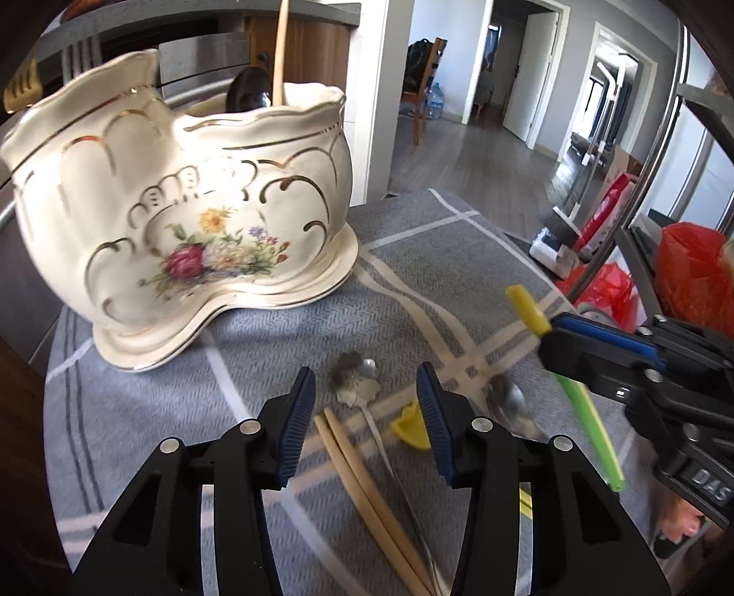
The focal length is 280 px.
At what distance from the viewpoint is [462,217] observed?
0.255 meters

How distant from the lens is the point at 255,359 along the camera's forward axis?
0.464 ft

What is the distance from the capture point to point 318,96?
11.0 centimetres

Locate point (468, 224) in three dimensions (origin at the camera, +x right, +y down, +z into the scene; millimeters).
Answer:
(95, -74, 247)

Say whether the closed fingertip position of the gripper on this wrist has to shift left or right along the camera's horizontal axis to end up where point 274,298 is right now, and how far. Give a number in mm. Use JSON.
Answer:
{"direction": "left", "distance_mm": 49}

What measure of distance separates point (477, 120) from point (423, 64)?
2.220 m

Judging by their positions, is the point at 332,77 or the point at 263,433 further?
the point at 332,77

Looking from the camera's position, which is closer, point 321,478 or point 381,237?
point 321,478

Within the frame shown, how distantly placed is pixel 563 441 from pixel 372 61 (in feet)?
3.116

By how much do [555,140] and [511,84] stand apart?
1579mm

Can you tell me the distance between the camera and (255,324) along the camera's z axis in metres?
0.154

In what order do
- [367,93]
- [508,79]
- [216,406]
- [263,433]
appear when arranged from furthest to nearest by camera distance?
[508,79] → [367,93] → [216,406] → [263,433]

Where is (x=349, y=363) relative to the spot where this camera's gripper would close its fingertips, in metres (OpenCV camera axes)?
(-0.009, -0.004, 0.014)

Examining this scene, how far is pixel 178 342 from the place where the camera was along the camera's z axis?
0.399 ft

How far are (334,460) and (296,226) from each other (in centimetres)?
10.6

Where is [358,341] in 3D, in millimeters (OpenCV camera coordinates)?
(-5, 21, 157)

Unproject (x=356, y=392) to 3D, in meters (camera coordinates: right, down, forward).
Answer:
(-0.005, 0.045, 0.139)

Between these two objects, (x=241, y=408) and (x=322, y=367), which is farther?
(x=322, y=367)

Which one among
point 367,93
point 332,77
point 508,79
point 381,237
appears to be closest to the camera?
point 381,237

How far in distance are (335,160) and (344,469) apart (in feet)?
0.452

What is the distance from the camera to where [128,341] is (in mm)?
112

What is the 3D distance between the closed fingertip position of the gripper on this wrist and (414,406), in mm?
29

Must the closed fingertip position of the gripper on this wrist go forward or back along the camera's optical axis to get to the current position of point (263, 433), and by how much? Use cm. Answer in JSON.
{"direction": "back", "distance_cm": 5.7}

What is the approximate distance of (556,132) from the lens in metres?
2.273

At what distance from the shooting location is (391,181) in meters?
1.354

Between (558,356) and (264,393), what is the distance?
135mm

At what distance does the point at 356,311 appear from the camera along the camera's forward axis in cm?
16.6
